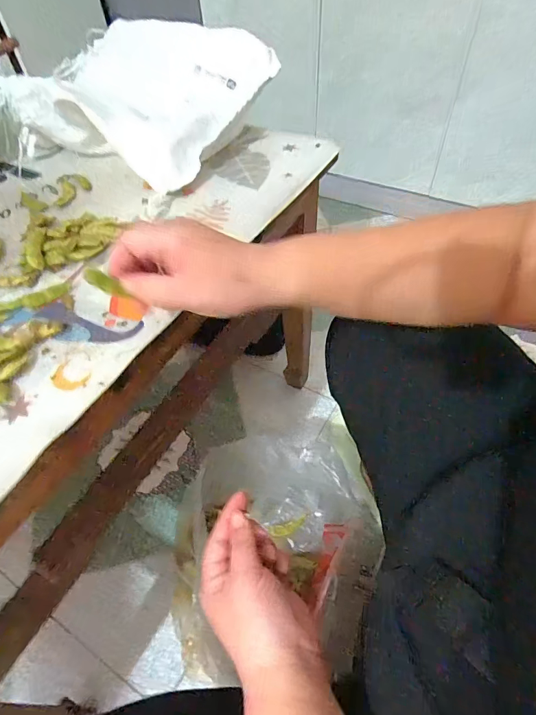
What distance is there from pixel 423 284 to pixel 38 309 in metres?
0.32

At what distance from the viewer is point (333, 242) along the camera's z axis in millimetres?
301

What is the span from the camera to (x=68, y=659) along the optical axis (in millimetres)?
596

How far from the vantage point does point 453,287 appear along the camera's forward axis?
0.31 m

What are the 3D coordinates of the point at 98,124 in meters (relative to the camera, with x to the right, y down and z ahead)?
(-0.182, -0.251, 0.437)

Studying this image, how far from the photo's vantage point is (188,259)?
0.26 meters

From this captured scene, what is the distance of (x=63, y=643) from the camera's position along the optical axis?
1.996ft

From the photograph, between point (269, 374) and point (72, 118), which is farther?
point (269, 374)

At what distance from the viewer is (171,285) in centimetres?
26.6

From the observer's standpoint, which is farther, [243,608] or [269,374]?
[269,374]

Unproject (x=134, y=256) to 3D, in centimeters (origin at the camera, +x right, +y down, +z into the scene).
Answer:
(-8.9, -6.8, 27.2)

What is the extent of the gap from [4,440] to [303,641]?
237 millimetres

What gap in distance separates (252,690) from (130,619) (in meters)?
0.52

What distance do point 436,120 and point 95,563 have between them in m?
0.98

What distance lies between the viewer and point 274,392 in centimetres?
90.8

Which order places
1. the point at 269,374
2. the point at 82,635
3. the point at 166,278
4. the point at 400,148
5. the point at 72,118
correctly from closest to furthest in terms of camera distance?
the point at 166,278 < the point at 72,118 < the point at 82,635 < the point at 400,148 < the point at 269,374

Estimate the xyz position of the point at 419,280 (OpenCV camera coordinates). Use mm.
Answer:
(114, -58, 302)

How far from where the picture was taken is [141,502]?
74.3 centimetres

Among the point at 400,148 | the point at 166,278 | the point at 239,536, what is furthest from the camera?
the point at 400,148

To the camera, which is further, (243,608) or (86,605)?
(86,605)

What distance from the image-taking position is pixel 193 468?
2.646 ft

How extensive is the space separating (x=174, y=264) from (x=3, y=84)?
43.5cm

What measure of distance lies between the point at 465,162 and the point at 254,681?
3.063 feet
